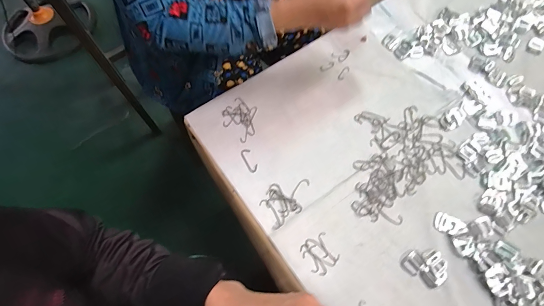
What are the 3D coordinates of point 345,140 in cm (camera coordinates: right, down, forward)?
(12.4, -2.2, 51.1)

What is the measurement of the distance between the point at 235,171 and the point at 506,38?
1.941 feet

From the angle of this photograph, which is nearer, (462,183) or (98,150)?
(462,183)

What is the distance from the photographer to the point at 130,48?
680mm

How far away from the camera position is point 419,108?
0.534 metres

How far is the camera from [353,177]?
48.1cm

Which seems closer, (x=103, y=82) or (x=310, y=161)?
(x=310, y=161)

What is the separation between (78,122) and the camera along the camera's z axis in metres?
1.505

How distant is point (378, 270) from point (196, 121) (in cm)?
37.4

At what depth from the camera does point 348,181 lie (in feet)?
1.571

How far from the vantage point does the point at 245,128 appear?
52.1cm

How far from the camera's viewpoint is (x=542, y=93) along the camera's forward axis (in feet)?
1.776

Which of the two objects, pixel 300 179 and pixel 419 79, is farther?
pixel 419 79

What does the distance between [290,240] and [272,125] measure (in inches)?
7.69

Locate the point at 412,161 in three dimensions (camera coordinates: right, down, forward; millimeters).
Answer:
(228, 14, 493)

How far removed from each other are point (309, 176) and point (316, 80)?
19.0 centimetres

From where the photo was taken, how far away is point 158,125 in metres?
1.403

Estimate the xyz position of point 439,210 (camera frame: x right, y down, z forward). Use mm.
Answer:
(256, 88, 461)

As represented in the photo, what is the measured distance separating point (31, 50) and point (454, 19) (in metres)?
2.082

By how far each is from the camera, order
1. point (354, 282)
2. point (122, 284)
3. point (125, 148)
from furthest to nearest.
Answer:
point (125, 148)
point (354, 282)
point (122, 284)

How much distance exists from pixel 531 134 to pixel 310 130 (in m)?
0.370

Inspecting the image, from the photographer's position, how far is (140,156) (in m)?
1.404

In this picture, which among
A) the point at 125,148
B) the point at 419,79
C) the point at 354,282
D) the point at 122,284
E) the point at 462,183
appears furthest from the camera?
the point at 125,148
